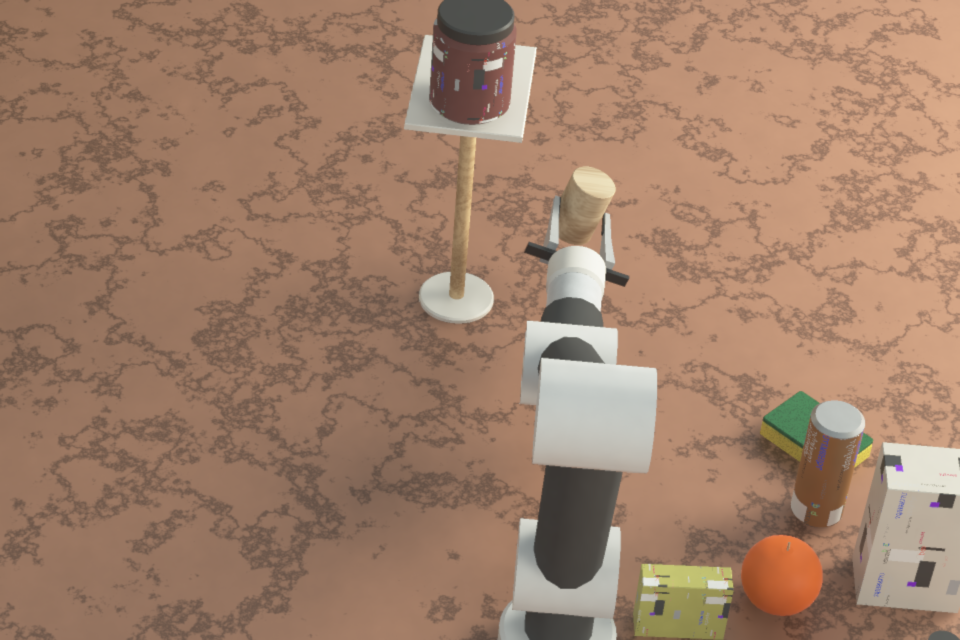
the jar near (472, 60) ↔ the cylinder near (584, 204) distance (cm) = 29
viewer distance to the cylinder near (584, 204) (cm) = 234
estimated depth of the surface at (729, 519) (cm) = 219
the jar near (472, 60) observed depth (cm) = 211
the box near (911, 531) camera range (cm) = 204
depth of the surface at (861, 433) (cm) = 211
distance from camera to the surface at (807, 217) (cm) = 256
